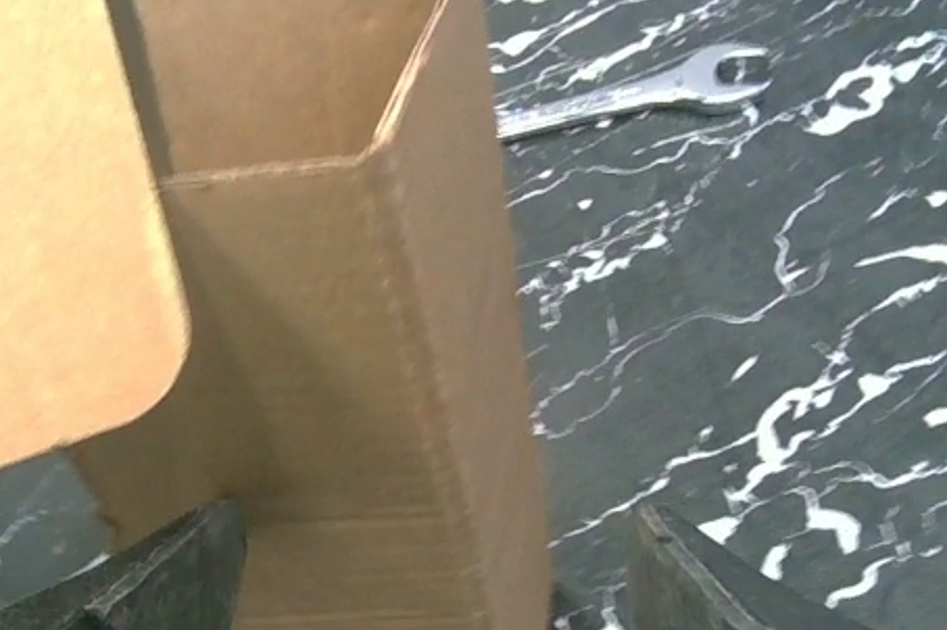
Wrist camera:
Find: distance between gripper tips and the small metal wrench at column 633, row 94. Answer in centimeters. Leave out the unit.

28.6

